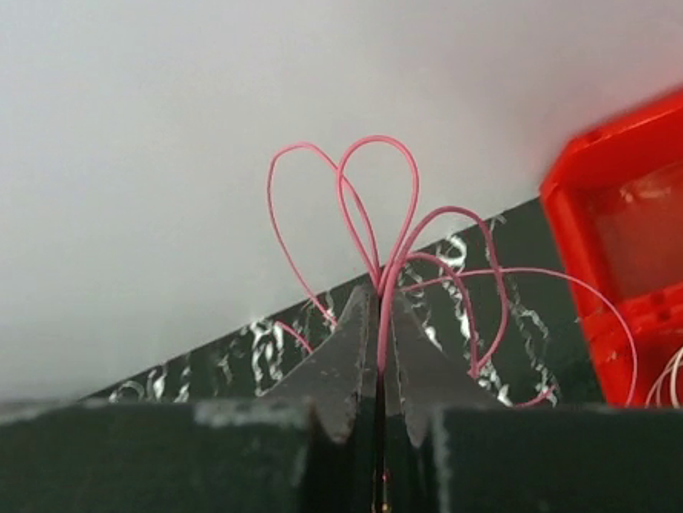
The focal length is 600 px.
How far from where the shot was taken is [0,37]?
0.781ft

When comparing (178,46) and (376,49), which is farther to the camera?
(376,49)

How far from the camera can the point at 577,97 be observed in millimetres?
352

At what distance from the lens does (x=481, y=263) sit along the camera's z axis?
0.489m

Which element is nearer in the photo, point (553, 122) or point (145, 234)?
point (553, 122)

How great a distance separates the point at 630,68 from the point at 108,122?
0.287 meters

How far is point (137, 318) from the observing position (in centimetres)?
55.0

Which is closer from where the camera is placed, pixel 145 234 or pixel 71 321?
pixel 145 234

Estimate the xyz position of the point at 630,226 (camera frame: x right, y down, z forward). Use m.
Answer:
(0.210, -0.022, 0.421)

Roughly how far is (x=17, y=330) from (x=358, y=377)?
0.507 meters

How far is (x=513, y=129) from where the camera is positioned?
373mm

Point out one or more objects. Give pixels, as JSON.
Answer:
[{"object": "pink cable", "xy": [384, 172]}]

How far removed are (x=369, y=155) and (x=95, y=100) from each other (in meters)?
0.157

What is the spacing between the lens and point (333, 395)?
0.085m

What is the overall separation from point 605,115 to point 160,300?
378 mm

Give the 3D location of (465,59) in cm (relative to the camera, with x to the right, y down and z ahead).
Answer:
(6.4, -10.1, 30.0)

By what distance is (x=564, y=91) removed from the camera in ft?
1.123

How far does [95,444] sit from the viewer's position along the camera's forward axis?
0.035 meters
